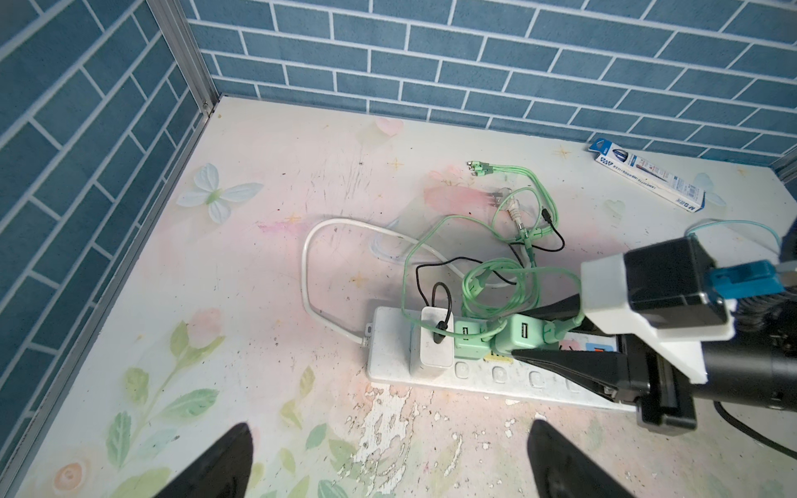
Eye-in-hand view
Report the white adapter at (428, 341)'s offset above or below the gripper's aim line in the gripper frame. down: 8.3 cm
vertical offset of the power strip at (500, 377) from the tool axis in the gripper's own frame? down: 14.6 cm
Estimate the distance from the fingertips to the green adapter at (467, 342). 19.7 cm
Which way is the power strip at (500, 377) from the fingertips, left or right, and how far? right: 12.7 cm
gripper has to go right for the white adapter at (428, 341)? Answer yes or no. yes
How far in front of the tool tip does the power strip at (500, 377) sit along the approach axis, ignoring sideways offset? 16.3 cm
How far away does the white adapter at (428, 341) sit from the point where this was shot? 26.0 cm
